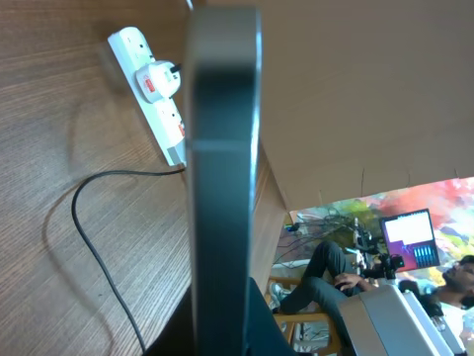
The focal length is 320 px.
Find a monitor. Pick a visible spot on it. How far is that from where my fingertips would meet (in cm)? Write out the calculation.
Where the fingertips would meet: pixel (221, 292), depth ≈ 9.5 cm
Monitor: pixel (407, 227), depth ≈ 232.6 cm
Forward = object depth - fingertip depth = 232.6 - 9.5 = 223.1 cm
Right of the fingertips ≈ 133.3 cm
Down from the fingertips ≈ 32.6 cm
Total distance = √(forward² + right² + down²) = √(223.1² + 133.3² + 32.6²) = 261.9 cm
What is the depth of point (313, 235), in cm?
263.1
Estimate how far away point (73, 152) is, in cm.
35.0
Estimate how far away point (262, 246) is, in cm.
75.2
